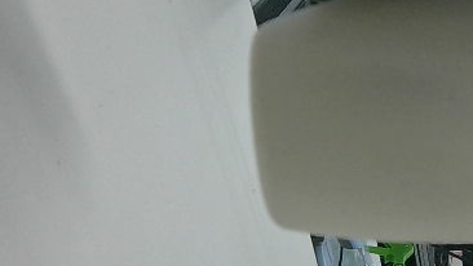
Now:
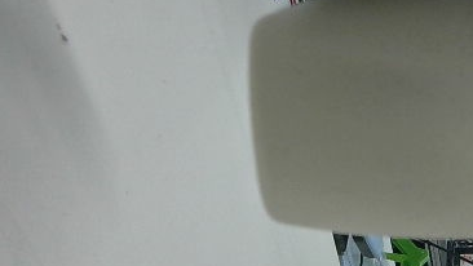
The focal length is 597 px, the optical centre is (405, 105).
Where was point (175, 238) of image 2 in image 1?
[118, 215]
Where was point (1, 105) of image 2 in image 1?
out of view
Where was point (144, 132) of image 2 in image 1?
[82, 97]
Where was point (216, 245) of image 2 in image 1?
[169, 226]
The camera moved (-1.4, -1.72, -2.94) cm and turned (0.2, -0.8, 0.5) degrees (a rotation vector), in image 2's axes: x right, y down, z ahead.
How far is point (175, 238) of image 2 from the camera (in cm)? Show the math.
Same point in image 1: (118, 215)
Lens distortion: small
With the camera's turn undone = (118, 215) rotated by (-0.2, 0.8, -0.5) degrees = (129, 219)
Parallax in x = 129 - 175 = -46 px
Pixels from centre = 129 - 405 = -276 px
Depth = (focal length * move right - pixels from centre * move ahead) / parallax = (597 * (-1.4) - (-276) * (-2.94)) / (-46) = (-835.8 - 811.44) / (-46) = -1647.24 / (-46) = 35.8 cm
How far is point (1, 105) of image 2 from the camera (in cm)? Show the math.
Same point in image 1: out of view, so can't triangulate
Estimated depth ≈ 24.2 cm
